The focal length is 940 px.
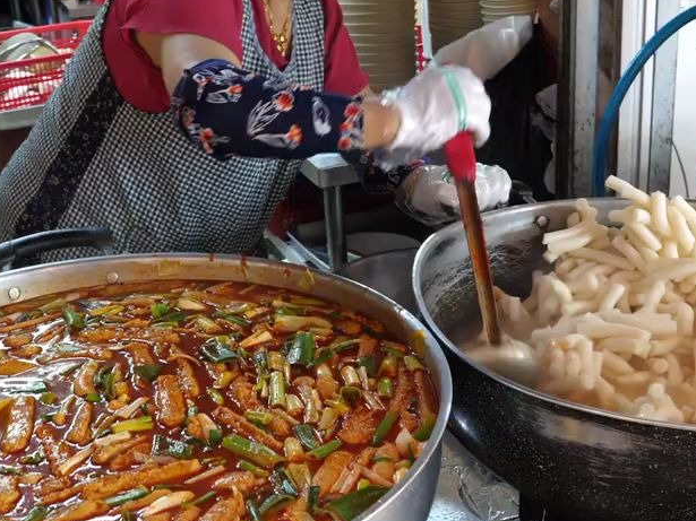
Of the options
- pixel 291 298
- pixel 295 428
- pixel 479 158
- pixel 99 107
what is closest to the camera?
pixel 295 428

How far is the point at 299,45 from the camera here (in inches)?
78.0

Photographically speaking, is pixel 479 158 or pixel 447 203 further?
pixel 479 158

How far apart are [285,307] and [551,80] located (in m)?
1.55

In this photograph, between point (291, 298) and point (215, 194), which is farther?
point (215, 194)

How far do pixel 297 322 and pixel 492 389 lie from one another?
1.46ft

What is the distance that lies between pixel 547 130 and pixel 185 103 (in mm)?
1539

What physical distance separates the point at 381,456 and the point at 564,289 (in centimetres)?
44

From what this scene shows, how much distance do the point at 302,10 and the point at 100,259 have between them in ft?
2.50

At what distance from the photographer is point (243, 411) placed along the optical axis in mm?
1299

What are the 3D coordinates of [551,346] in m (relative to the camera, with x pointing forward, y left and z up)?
(1.31, -0.28, -0.12)

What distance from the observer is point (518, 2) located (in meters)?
2.85

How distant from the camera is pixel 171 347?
1.44 m

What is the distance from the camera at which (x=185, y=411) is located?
4.29 feet

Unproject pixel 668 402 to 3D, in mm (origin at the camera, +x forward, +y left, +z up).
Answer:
(1210, -409, -181)

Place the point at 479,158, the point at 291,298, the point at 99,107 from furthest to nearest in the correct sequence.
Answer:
the point at 479,158 → the point at 99,107 → the point at 291,298

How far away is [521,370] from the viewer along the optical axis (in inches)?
53.4

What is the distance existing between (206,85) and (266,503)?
621mm

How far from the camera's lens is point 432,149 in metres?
1.41

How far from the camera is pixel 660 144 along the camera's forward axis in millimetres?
2336

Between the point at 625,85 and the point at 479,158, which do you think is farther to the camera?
the point at 479,158

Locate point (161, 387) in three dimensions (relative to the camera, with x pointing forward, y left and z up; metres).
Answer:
(1.35, 0.27, -0.18)

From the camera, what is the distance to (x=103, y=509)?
3.68ft
